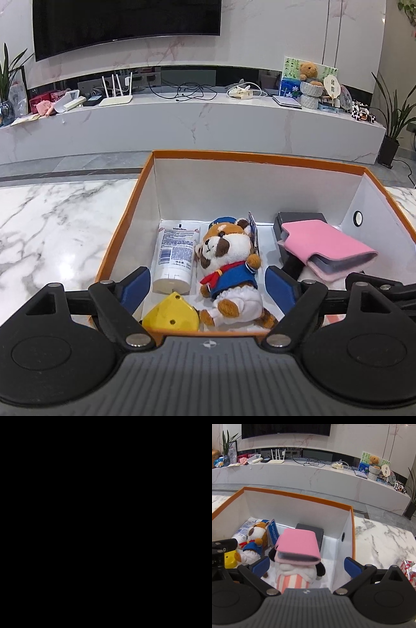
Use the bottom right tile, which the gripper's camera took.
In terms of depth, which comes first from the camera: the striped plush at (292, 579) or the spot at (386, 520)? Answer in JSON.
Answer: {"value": "striped plush at (292, 579)"}
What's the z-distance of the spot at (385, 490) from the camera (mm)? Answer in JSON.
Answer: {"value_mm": 1168}
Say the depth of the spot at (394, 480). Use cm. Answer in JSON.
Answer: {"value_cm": 120.3}
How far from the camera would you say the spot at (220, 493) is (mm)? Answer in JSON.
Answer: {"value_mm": 1244}
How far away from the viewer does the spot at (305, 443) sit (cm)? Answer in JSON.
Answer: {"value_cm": 120.2}
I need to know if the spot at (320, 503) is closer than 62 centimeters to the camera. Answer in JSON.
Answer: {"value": true}
